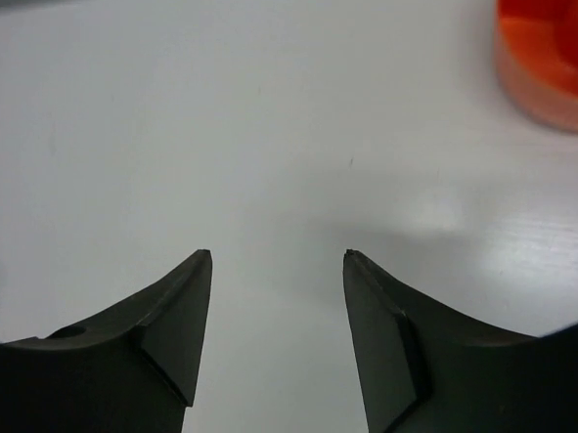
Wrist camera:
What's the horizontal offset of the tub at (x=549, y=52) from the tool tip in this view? Right 20.5 cm.
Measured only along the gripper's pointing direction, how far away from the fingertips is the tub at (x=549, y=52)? 19.1 cm.
